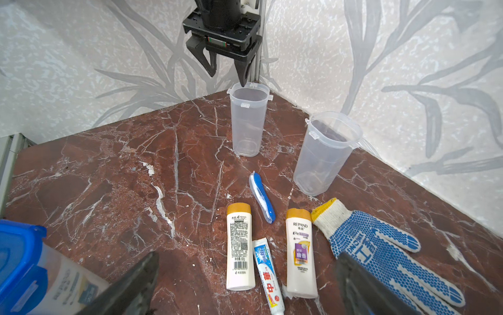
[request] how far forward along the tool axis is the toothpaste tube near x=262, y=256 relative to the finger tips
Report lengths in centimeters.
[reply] Estimated 11.8 centimeters.
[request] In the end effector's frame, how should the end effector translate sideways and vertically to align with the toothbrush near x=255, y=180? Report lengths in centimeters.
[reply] The gripper should go 1.8 centimeters to the right and 10.9 centimeters down.
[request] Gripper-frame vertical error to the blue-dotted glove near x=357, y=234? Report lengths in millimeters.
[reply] You'd move 156 millimeters down.
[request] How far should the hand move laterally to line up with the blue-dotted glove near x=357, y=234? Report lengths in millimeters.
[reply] Estimate: 190 millimeters to the right.
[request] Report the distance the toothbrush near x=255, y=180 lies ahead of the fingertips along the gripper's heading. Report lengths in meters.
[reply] About 0.239 meters, forward only.
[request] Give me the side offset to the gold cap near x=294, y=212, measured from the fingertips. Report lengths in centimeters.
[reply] Estimate: 8.3 centimeters to the right.
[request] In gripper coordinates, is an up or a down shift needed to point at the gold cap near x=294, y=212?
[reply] For pointing at the gold cap near x=294, y=212, the required vertical shift in the gripper's own frame is down.
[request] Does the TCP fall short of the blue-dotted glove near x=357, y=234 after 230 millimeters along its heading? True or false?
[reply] false
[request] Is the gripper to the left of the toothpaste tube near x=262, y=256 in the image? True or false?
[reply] true
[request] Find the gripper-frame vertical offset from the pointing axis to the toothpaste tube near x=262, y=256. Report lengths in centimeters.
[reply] You'd move 15.8 centimeters down.
